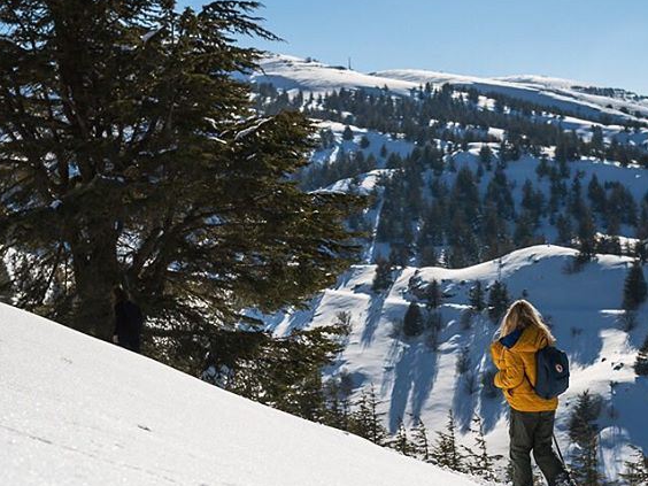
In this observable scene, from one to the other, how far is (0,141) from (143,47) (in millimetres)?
2669

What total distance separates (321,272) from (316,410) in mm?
9700

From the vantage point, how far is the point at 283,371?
1034 cm

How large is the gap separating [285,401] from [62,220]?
193 inches

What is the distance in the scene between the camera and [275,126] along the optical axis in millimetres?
9605

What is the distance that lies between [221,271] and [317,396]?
3408mm

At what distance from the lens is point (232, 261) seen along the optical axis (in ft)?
34.0

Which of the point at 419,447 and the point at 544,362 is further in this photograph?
the point at 419,447

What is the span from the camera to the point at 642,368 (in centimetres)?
7436

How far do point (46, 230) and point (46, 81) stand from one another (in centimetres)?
234

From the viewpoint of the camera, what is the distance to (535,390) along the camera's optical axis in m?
5.30

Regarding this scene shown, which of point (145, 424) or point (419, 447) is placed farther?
point (419, 447)

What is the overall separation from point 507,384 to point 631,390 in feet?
254

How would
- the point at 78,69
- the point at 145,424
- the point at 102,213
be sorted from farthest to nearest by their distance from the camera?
the point at 78,69 → the point at 102,213 → the point at 145,424

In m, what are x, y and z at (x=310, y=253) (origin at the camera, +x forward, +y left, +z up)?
(10.27, 0.21, -0.17)

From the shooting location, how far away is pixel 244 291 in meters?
10.3

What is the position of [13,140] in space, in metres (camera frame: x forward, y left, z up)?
(9.27, 4.45, 1.46)

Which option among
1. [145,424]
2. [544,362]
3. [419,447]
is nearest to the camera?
[145,424]

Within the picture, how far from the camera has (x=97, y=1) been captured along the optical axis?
9337 mm

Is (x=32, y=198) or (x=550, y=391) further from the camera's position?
(x=32, y=198)

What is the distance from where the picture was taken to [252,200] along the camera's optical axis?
9618 mm

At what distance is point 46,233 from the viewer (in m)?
8.29

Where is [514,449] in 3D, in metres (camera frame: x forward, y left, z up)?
(5.70, -1.77, -1.92)
